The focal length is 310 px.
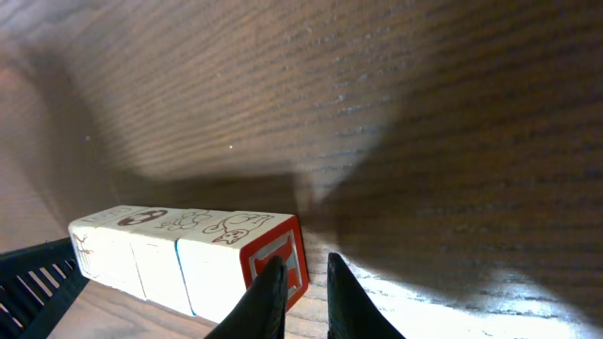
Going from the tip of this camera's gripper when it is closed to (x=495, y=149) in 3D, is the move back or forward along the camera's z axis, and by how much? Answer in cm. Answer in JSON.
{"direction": "back", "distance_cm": 2.1}

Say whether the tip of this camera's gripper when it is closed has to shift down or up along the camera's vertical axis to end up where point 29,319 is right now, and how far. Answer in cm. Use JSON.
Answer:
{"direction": "down", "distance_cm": 3.9}

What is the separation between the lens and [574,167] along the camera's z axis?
6.7 centimetres

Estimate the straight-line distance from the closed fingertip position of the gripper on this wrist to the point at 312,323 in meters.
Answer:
0.04

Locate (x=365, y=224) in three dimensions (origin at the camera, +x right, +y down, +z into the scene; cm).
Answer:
(2.1, 1.8, 9.7)

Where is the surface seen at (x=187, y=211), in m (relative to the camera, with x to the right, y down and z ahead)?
(-0.050, 0.019, 0.137)

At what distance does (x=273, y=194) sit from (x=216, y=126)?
36 mm

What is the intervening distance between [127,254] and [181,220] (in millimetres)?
25

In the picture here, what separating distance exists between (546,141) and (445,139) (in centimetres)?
2.1

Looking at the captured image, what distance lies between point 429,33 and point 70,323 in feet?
1.18

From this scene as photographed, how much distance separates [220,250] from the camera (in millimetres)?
91

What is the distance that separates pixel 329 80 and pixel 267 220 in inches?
2.02

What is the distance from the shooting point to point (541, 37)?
65 mm

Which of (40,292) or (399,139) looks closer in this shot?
(399,139)

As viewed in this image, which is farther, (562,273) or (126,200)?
(126,200)

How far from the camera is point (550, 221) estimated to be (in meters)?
0.07

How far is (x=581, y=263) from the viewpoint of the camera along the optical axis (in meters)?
0.07

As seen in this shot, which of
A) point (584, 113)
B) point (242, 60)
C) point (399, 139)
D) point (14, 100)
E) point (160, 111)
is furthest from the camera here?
point (14, 100)

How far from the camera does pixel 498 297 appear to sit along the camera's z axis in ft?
0.27

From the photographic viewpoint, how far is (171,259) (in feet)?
0.35

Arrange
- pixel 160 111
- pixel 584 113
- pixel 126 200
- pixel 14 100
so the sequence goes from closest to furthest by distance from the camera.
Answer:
pixel 584 113 → pixel 160 111 → pixel 126 200 → pixel 14 100

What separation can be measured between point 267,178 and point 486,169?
7.0 cm

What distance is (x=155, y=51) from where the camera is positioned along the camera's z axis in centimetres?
13.1

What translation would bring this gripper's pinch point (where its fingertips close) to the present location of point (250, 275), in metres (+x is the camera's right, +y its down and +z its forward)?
(-0.014, -0.003, -0.004)

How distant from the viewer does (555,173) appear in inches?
2.70

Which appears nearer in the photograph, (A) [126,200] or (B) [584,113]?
(B) [584,113]

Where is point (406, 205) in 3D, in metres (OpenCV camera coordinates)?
(0.031, 0.011, 0.089)
